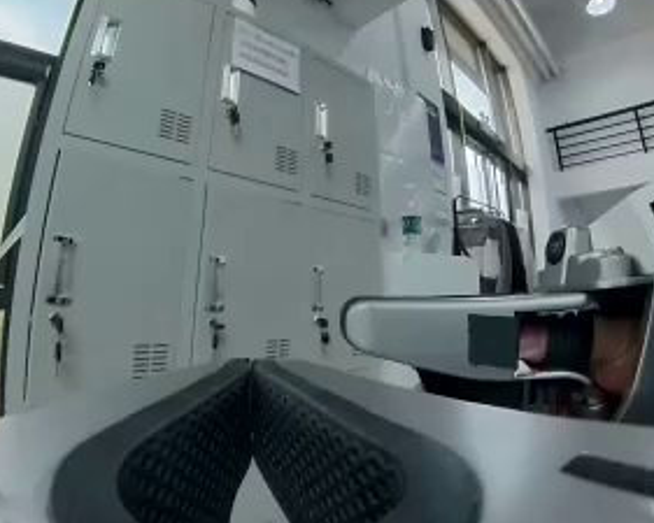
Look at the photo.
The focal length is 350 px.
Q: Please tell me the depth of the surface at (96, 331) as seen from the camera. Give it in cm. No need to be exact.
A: Close to 50 cm.
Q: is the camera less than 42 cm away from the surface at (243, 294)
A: No.
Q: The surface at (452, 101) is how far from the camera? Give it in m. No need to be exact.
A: 3.49 m.
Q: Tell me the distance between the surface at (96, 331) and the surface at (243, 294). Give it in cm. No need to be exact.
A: About 30 cm apart.
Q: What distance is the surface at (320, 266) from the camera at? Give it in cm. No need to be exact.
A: Roughly 89 cm.
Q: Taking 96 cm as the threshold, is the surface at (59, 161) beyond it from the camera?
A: No.
